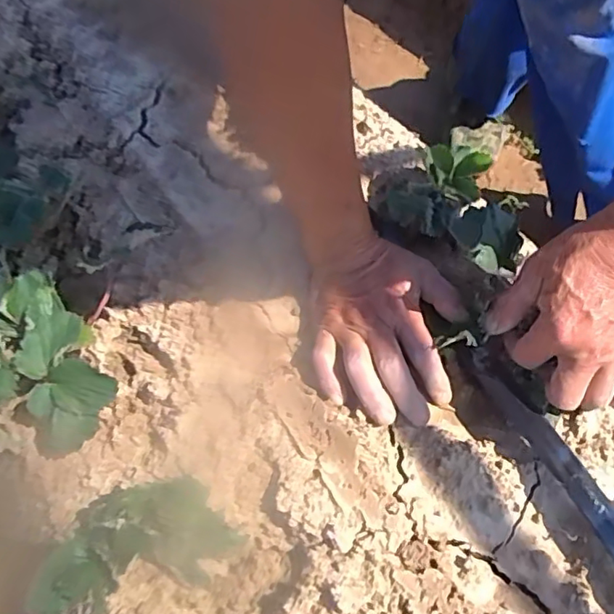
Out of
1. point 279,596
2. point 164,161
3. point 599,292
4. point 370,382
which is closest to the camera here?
point 599,292

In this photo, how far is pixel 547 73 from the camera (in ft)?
1.95

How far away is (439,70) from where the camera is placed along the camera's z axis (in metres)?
1.10

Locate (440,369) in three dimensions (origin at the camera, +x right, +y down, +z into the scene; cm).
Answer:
(10.5, 4.9, 42.6)

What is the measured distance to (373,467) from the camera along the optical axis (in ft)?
1.33

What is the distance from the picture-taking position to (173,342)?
0.47m

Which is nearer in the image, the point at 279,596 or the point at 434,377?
the point at 279,596

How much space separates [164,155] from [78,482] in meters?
0.33

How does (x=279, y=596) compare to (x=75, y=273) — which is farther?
(x=75, y=273)

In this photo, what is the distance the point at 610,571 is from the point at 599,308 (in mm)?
180

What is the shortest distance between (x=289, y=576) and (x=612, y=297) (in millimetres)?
286

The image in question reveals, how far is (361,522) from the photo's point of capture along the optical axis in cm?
38.1

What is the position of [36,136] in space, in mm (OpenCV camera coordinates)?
(-251, -161, 632)

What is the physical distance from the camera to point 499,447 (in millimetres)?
404

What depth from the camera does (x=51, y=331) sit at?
426 millimetres

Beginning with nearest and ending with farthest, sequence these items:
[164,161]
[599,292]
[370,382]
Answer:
[599,292], [370,382], [164,161]

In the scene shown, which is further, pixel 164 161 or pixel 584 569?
pixel 164 161

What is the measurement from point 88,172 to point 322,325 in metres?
0.30

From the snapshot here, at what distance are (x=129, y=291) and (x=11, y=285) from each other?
0.08 meters

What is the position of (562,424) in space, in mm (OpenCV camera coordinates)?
(192, 89, 393)

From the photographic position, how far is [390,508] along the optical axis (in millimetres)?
386

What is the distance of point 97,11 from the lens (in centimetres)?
79.4

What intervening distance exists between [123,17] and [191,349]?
1.668 feet
